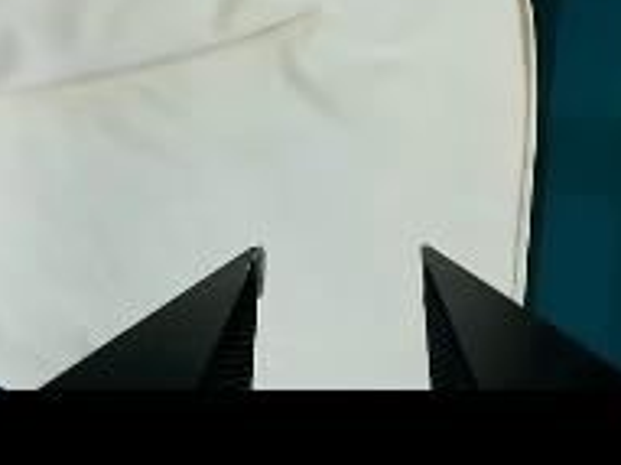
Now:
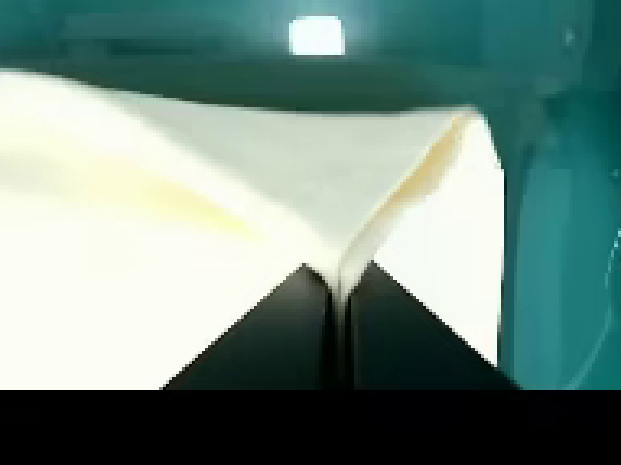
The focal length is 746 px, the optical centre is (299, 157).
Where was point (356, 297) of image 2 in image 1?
on the gripper
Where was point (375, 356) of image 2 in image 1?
on the gripper
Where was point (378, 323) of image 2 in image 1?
on the gripper
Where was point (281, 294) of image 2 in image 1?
on the gripper
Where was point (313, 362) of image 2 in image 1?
on the gripper
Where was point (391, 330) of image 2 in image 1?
on the gripper
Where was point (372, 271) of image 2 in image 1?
on the gripper
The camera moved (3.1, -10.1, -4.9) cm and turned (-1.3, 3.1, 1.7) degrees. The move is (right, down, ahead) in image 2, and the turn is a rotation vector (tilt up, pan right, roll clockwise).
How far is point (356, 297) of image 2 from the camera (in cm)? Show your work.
In image 1: it moves with the camera, so can't triangulate
Depth ≈ 14.2 cm
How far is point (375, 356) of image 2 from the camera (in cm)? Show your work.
In image 1: it moves with the camera, so can't triangulate
Depth ≈ 11.8 cm
